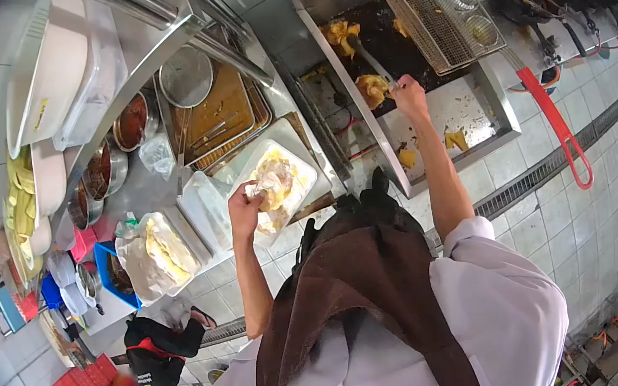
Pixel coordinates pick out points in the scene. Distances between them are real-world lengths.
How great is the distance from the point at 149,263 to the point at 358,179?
1.213m

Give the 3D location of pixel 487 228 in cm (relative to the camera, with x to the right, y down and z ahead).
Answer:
(29.7, 6.1, 35.3)

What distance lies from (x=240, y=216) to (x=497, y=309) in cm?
46.5

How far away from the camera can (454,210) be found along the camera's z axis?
0.414 metres

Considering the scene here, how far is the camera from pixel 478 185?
1.417 metres

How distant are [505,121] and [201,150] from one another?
89.1 centimetres

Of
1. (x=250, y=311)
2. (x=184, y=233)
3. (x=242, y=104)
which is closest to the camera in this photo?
(x=250, y=311)

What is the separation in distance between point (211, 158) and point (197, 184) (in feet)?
0.294

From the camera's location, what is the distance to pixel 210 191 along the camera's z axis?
731mm

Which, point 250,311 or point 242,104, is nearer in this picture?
point 250,311

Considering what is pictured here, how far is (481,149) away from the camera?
2.026ft

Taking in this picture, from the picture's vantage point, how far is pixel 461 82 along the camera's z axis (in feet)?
2.060

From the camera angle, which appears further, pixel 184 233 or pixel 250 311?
pixel 184 233

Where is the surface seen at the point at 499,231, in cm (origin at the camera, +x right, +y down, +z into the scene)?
(127.9, 26.5, 139.2)

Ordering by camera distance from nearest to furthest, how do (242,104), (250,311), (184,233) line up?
(250,311) < (242,104) < (184,233)

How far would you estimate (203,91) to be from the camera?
66.7 centimetres

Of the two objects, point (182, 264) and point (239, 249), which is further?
point (182, 264)

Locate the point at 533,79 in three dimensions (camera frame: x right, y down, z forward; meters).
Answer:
(0.358, -0.193, 0.271)

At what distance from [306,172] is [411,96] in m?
0.324

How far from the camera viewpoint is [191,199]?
760mm

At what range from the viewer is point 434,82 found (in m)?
0.656

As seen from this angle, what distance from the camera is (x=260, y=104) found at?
0.670 m

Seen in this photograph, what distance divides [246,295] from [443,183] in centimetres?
43.9
